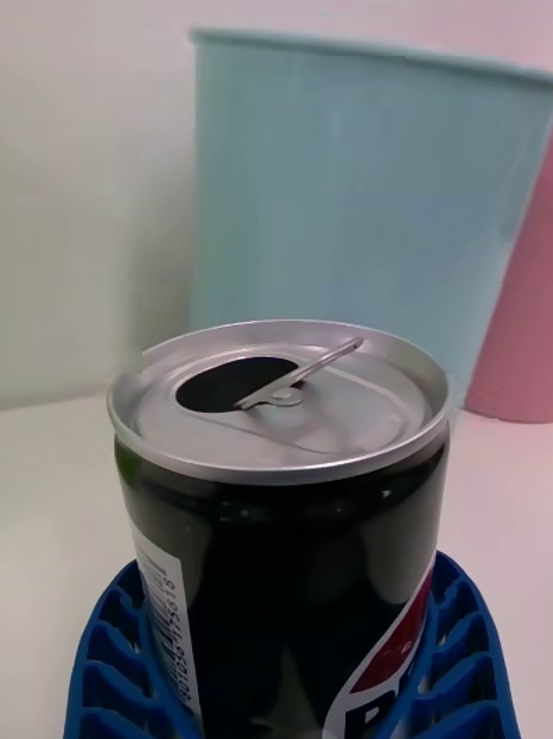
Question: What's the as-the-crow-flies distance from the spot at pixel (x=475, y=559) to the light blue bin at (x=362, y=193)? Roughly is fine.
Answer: The distance is about 20 cm.

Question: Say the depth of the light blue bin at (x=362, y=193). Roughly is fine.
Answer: That's 19 cm.

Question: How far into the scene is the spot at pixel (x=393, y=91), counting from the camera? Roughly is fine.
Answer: Close to 17 cm.

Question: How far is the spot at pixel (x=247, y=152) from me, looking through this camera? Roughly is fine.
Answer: The depth is 20 cm.

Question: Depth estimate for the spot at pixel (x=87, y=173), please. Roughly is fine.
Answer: Looks like 32 cm.

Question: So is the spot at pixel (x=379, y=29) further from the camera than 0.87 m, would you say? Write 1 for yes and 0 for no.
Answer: 0

